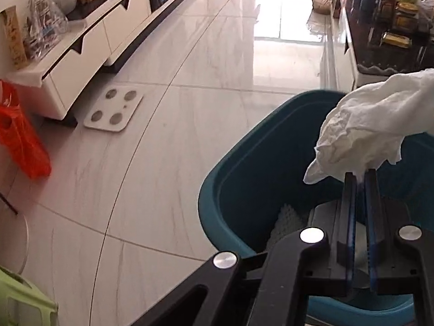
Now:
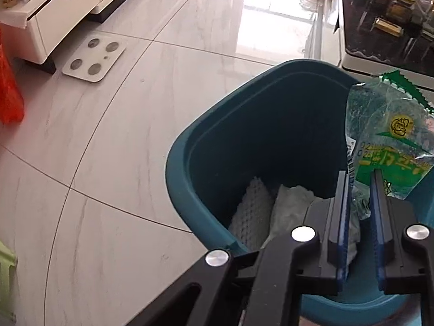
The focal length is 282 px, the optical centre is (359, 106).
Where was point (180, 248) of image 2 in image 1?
hidden
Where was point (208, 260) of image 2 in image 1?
on the gripper
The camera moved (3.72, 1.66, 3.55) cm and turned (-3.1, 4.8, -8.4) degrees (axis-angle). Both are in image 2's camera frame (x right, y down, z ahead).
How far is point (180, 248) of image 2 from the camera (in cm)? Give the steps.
Match in image 1: hidden, so can't triangulate
Estimated depth ≈ 58.9 cm
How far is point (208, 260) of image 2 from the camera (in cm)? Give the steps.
Match in image 1: it moves with the camera, so can't triangulate
Estimated depth ≈ 6.1 cm
